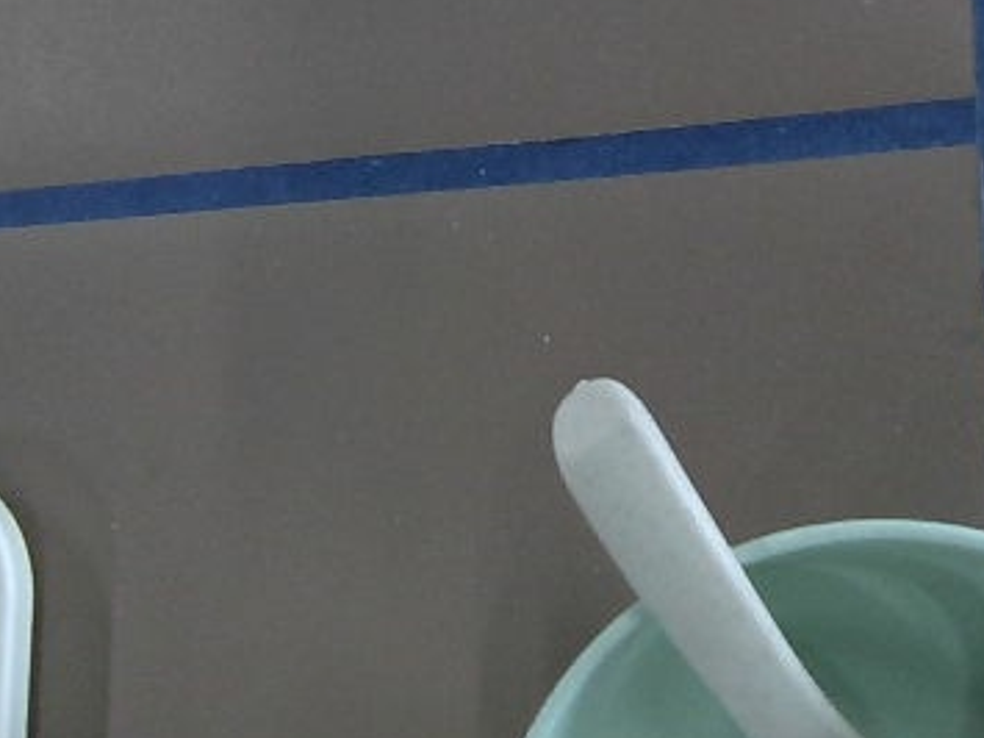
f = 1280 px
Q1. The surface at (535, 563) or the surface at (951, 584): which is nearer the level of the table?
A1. surface at (535, 563)

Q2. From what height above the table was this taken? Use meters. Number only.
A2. 0.261

